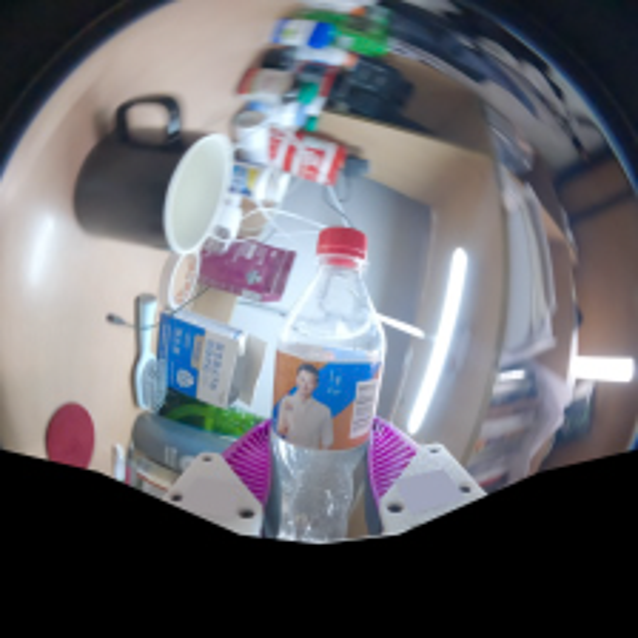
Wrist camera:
Distance of the spot at pixel column 249, row 445 from the lens?
10.0 centimeters
Which object has the greater depth, the white cup at pixel column 197, row 195 or the spot at pixel column 462, row 232?
the spot at pixel column 462, row 232
Guess how far the spot at pixel column 317, row 385 is from the lens.
9.0 centimeters
Depth to the spot at pixel column 357, row 371, please.
9.1 centimeters
